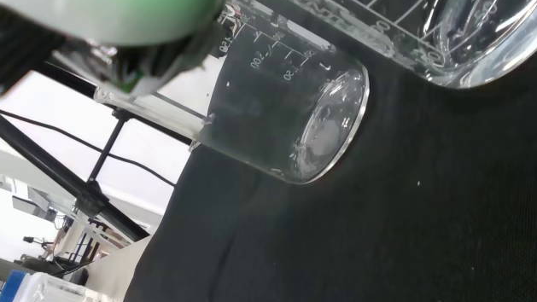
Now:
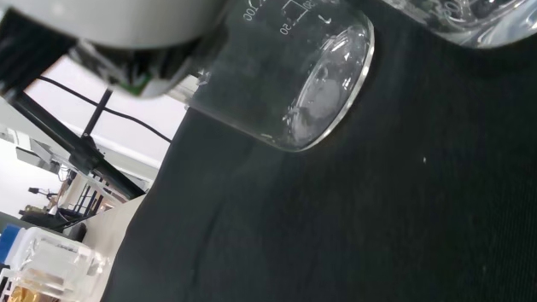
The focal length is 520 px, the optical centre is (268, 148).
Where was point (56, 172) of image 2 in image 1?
[52, 220]
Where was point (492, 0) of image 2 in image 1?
[469, 47]
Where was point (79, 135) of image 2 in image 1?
[85, 179]
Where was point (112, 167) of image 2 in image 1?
[117, 210]
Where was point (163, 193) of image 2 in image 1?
[171, 230]
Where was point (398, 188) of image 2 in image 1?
[397, 210]
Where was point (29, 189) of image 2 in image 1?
[24, 239]
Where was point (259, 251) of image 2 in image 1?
[272, 276]
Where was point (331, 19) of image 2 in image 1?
[331, 66]
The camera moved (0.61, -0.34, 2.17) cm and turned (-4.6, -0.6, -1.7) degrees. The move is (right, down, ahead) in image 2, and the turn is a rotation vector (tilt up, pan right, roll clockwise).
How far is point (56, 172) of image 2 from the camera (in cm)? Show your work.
In image 1: (52, 220)
Lens distortion: small
Corrected for the turn = (52, 220) rotated by (4.6, 0.6, 1.7) degrees = (59, 171)
Shift in x = 59 - 56 = 3 px, too small to triangulate
Depth ≈ 391.4 cm
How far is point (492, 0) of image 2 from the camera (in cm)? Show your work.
In image 1: (469, 47)
Lens distortion: small
Corrected for the turn = (469, 47) rotated by (4.6, 0.6, 1.7) degrees = (483, 9)
Shift in x = 483 - 492 = -9 px, too small to triangulate
Depth ≈ 11.2 cm
